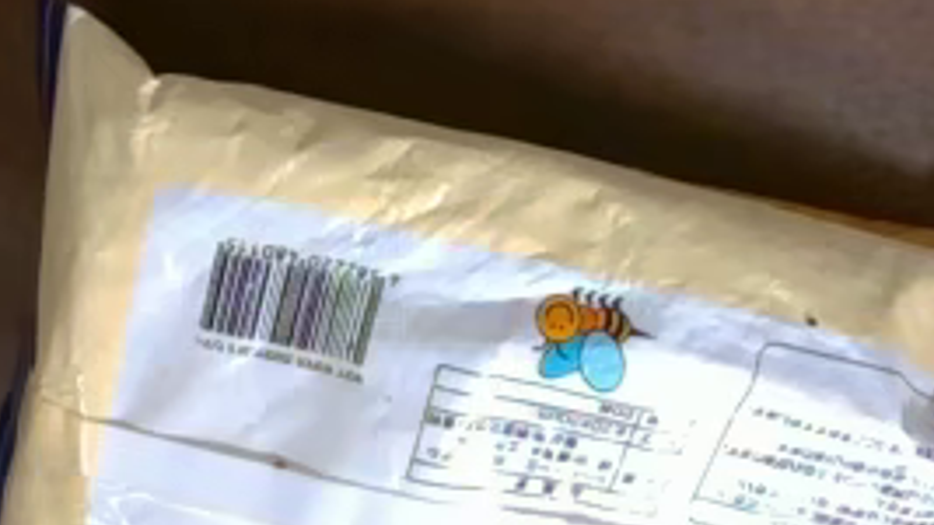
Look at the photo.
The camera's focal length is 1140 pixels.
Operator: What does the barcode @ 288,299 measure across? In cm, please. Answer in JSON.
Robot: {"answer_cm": 1.3}
